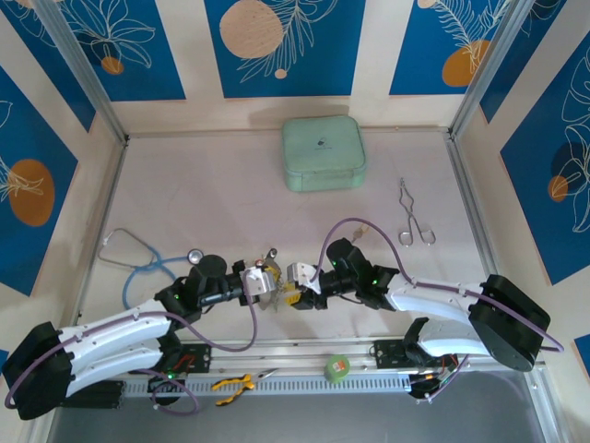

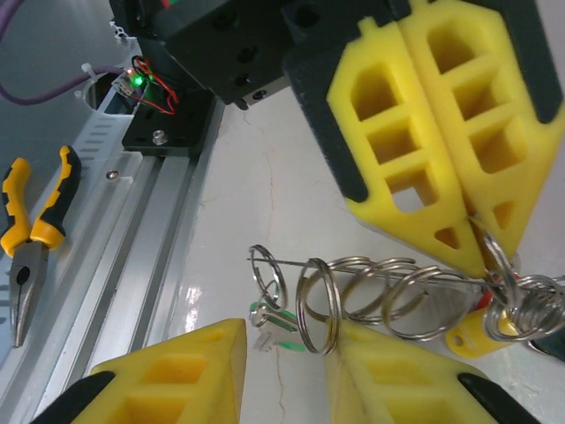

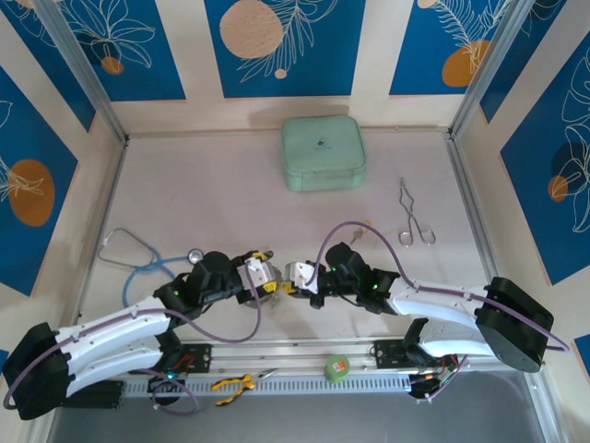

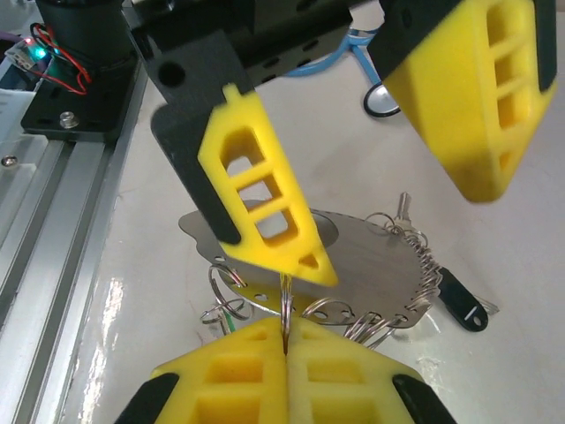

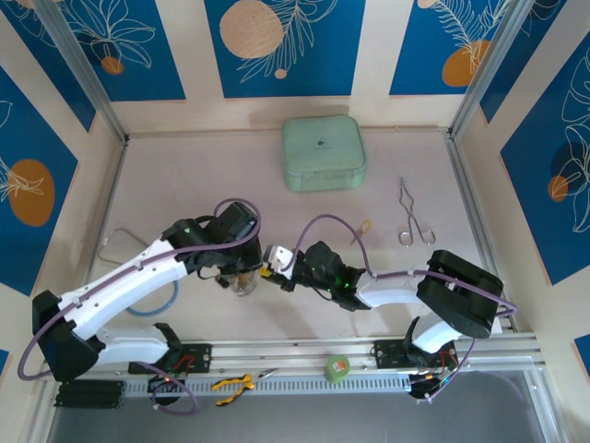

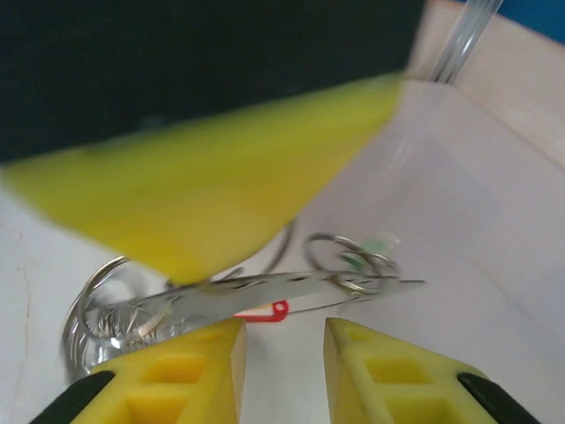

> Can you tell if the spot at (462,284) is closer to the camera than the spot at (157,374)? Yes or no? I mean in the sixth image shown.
no
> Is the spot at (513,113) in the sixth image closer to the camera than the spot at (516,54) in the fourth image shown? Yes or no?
no
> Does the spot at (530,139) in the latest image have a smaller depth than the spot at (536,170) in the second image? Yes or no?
no
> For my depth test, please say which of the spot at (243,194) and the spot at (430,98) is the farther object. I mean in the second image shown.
spot at (243,194)
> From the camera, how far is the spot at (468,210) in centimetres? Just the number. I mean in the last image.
38
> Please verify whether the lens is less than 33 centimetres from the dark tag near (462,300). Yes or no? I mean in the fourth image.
yes
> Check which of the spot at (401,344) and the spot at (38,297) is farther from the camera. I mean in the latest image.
spot at (38,297)
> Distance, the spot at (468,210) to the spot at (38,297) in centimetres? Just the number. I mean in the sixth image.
40
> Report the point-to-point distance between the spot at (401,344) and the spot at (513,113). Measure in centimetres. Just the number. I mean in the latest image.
69
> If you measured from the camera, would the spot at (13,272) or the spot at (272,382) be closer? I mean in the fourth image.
spot at (272,382)
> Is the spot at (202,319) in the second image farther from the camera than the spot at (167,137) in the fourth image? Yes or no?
yes
